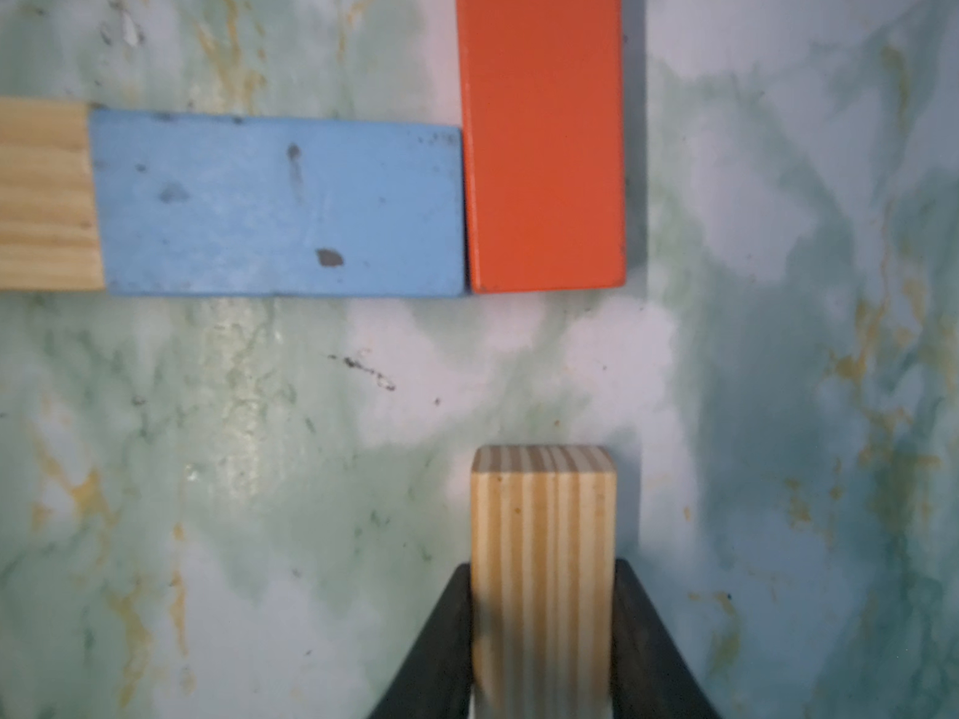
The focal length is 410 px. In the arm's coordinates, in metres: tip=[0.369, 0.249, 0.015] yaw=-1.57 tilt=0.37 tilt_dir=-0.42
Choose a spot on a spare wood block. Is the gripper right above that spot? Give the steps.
Spare wood block: at (544, 502)
Where the gripper would land: (529, 586)
Gap right in the image: about 0.000 m
Gap up in the image: about 0.026 m
Image right, in the arm's axes = (cos(yaw), sin(yaw)) = (cos(-1.57), sin(-1.57)) = (0.001, -1.000)
Image up, in the arm's axes = (-sin(yaw), cos(yaw)) = (1.000, 0.001)
Move = gap right * image right + gap up * image up = 0.000 * (0.001, -1.000) + 0.026 * (1.000, 0.001) = (0.026, 0.000) m
Goal = tip + move = (0.369, 0.249) + (0.026, 0.000) = (0.395, 0.249) m
Length of the move = sqrt(0.026^2 + 0.000^2) = 0.026 m
Lined up (within 0.02 m)? 0.026 >= 0.02, so no
